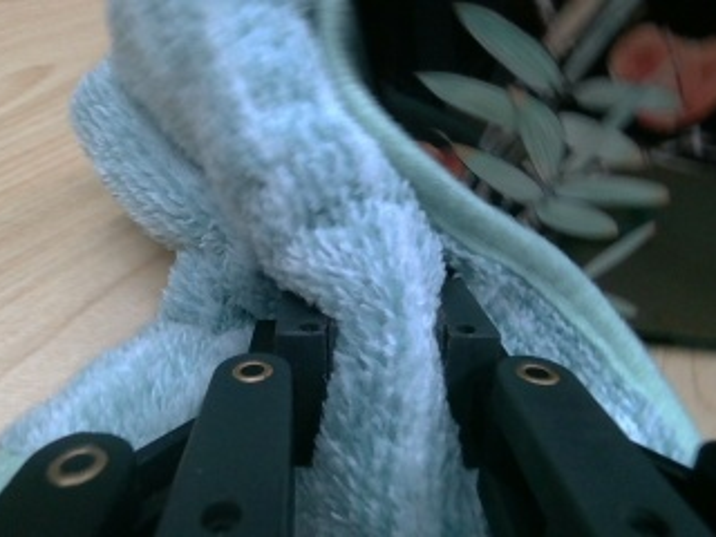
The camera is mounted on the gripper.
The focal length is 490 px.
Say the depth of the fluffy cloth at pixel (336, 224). 8.2 cm
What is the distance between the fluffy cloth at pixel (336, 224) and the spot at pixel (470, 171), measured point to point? 2.7 cm
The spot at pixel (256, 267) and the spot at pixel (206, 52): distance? 4.0 cm
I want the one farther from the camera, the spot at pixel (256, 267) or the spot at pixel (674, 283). The spot at pixel (674, 283)
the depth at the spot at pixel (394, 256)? 8.1 cm
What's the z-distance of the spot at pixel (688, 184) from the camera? 9.9 cm
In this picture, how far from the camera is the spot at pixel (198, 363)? 9.3 cm
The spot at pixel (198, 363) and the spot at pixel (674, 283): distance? 10.9 cm
